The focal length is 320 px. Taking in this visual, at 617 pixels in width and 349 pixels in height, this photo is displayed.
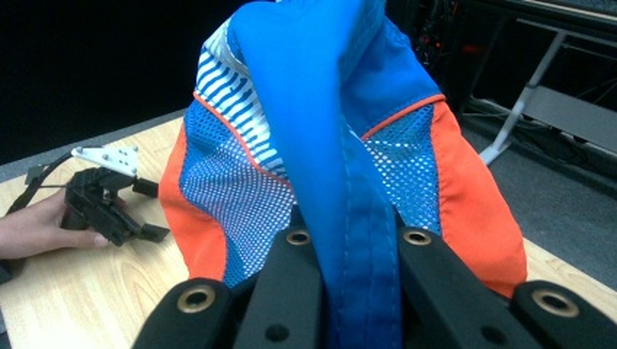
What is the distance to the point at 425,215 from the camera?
0.356 feet

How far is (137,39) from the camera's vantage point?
4.444 ft

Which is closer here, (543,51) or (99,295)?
(99,295)

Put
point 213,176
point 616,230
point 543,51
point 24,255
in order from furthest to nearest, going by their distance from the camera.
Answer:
point 543,51 → point 616,230 → point 24,255 → point 213,176

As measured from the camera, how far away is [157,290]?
40.0 centimetres

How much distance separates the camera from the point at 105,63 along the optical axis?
4.322 feet

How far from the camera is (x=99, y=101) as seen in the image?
138.3cm

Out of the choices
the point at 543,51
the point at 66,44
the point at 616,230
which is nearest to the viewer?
the point at 66,44

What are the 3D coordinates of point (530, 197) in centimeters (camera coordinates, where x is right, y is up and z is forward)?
(103.3, -10.7, 145.9)

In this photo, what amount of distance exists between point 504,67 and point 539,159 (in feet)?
1.994

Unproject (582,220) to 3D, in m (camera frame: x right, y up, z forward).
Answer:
(1.195, -0.201, 1.365)

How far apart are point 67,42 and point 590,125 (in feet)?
7.098

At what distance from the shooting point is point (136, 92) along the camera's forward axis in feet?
4.827

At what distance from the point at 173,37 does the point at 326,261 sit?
165.7 centimetres

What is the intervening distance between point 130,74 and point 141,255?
126.2 centimetres

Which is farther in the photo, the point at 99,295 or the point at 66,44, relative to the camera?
the point at 66,44

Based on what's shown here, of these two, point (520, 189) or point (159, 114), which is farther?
point (159, 114)

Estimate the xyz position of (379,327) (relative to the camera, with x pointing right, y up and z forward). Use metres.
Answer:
(0.015, -0.033, 0.067)

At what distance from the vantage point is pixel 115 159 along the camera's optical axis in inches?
15.19

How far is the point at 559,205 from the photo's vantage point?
56.18 inches

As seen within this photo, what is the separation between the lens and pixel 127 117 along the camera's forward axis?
150.7 cm

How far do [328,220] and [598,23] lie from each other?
112.3 centimetres
